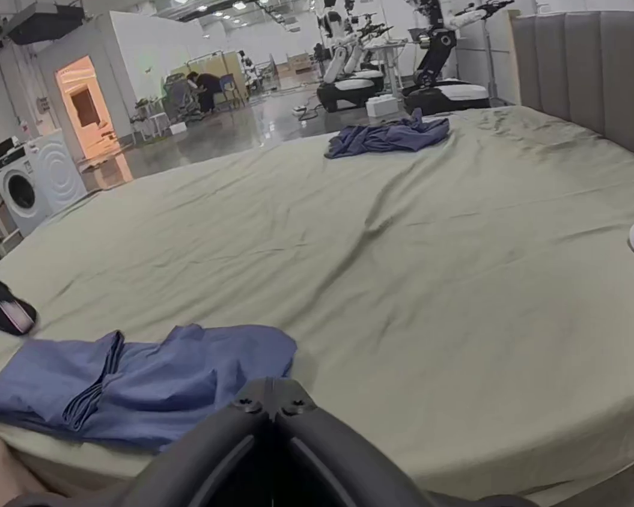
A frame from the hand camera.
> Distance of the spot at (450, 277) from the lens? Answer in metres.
Approximately 0.41 m.
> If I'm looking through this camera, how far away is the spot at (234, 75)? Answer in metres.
Approximately 6.63 m.
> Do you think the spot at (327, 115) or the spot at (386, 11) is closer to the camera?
The spot at (327, 115).
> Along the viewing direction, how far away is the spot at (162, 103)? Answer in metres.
Approximately 6.20 m.
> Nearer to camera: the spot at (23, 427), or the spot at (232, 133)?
The spot at (23, 427).
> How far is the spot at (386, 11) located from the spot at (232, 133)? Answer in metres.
Approximately 3.68 m.
